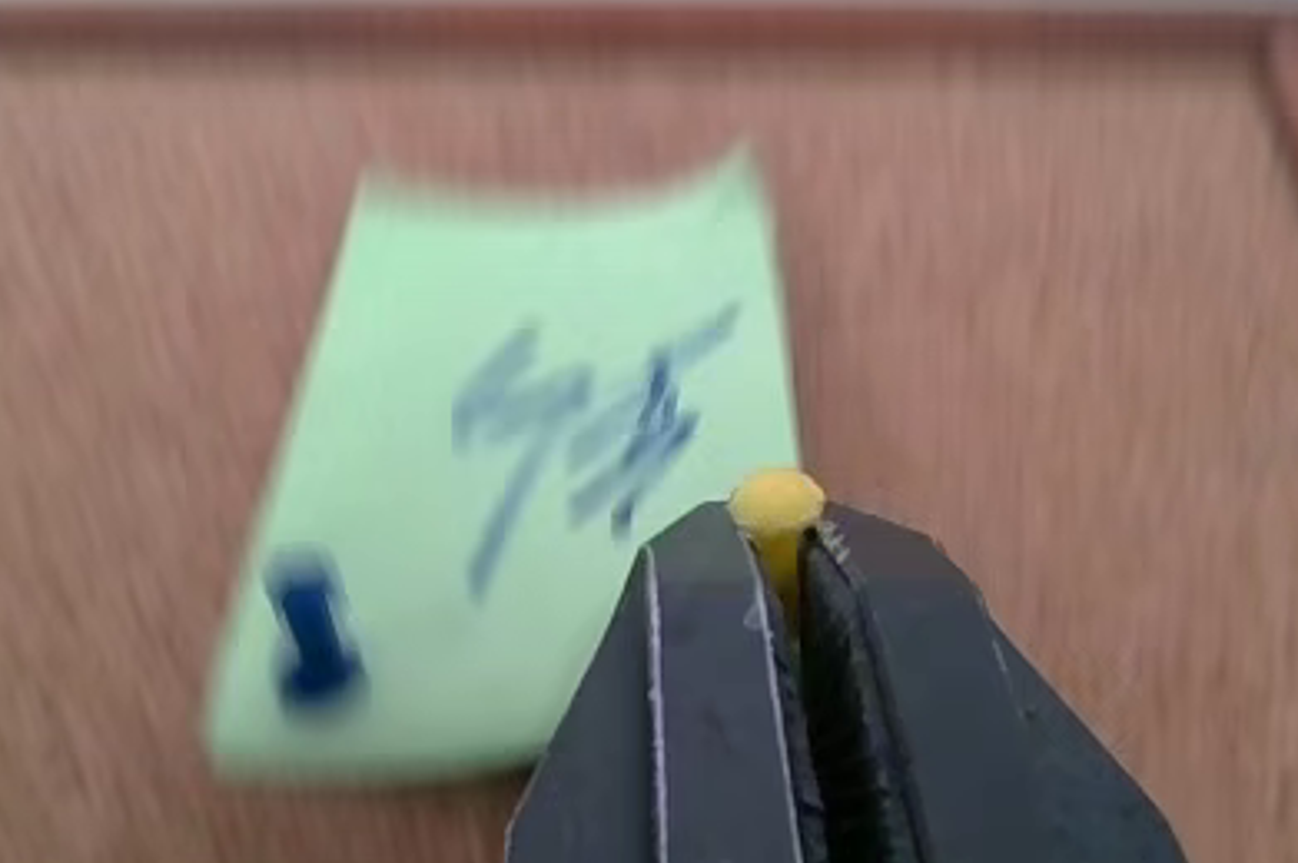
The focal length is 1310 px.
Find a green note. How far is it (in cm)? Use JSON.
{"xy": [539, 373], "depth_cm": 14.4}
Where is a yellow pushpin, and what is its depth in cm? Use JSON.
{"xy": [778, 506], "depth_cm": 9.5}
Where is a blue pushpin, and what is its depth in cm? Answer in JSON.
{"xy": [320, 672], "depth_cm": 11.6}
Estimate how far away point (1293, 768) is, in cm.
10.8
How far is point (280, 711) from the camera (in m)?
0.116
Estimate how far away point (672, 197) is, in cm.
16.6
